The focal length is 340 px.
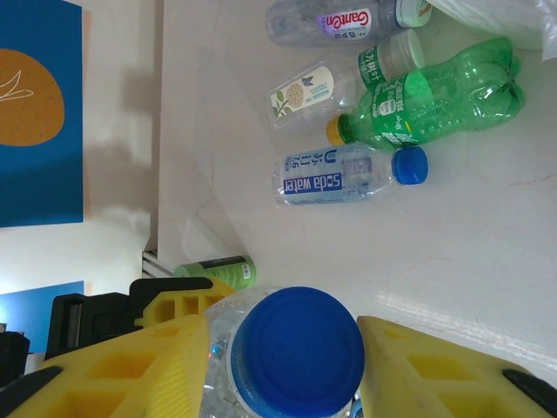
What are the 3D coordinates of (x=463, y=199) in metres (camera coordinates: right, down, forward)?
(0.160, -0.008, 0.291)

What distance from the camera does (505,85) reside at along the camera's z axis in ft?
0.750

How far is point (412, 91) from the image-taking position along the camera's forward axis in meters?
0.260

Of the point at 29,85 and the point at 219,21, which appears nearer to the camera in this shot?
the point at 219,21

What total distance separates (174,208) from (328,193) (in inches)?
16.75

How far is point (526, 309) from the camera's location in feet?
0.858

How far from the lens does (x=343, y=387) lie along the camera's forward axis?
7.6 centimetres

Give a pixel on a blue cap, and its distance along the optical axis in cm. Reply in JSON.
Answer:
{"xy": [410, 165], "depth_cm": 28.2}

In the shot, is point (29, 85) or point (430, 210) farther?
point (29, 85)

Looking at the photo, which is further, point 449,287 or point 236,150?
point 236,150

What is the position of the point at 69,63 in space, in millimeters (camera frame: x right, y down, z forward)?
(-391, -274, 637)

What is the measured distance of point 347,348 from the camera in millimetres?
80

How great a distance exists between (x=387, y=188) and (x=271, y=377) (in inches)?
11.53

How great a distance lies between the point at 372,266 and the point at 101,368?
322 millimetres

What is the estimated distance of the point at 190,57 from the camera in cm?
60.8

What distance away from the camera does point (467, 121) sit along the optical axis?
0.246 m

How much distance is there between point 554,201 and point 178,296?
0.877 feet

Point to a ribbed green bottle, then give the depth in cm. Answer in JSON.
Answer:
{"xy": [436, 96], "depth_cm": 25.0}

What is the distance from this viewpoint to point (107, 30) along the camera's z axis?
2.214ft
